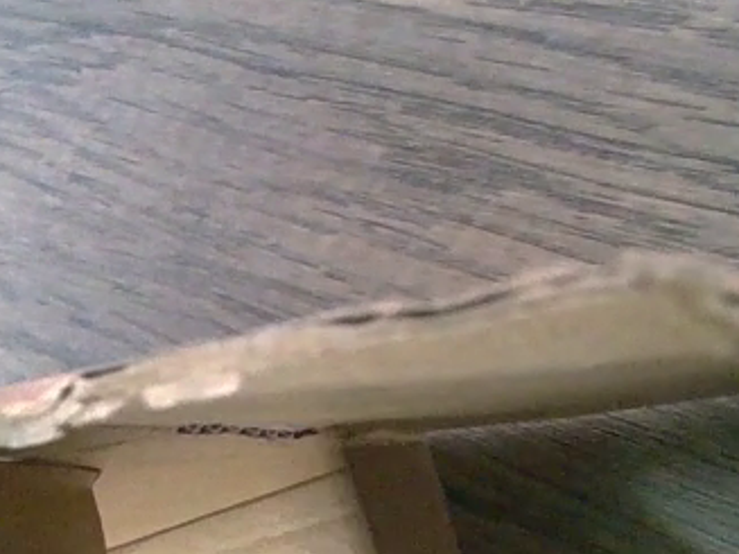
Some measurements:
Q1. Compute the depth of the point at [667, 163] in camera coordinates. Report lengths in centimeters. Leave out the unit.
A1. 12.7

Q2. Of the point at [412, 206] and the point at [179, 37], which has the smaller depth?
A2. point at [412, 206]

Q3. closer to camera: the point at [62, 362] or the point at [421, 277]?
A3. point at [421, 277]

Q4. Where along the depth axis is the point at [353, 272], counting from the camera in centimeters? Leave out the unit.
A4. 14.7

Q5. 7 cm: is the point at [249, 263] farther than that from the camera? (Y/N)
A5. Y

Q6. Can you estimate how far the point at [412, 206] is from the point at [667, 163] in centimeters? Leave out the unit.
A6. 3.8

